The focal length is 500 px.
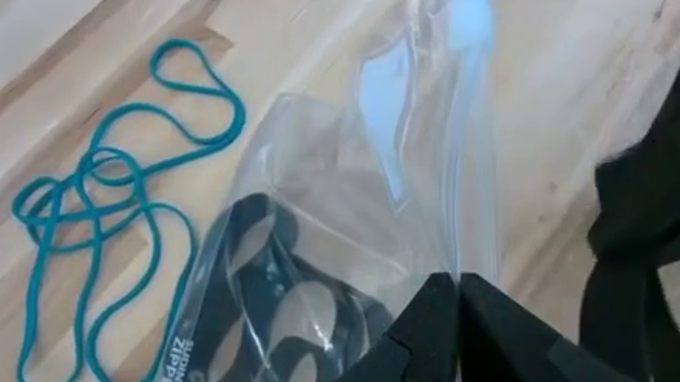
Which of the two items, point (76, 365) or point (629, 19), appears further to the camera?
point (629, 19)

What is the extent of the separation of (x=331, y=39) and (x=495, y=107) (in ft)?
0.30

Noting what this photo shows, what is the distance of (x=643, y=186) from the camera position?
121mm

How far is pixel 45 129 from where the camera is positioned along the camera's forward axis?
0.27 meters

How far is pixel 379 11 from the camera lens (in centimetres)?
26.0

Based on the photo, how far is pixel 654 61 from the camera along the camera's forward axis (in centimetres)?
22.0

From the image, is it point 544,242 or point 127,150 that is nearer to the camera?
point 544,242

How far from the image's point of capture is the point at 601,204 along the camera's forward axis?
0.450ft

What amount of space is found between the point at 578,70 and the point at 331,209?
5.19 inches

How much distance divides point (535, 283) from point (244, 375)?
0.394 ft

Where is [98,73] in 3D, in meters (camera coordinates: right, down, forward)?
(-0.125, -0.061, 0.276)

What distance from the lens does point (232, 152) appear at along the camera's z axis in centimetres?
24.1

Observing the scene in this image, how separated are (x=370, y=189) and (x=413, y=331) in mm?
143

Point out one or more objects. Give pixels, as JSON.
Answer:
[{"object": "clear bag", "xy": [376, 130]}]

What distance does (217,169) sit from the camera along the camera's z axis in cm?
23.9

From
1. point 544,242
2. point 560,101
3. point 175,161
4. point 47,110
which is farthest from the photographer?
point 47,110

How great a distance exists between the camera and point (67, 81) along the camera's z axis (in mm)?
278

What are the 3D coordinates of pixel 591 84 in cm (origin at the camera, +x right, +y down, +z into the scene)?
(11.6, -4.9, 22.1)
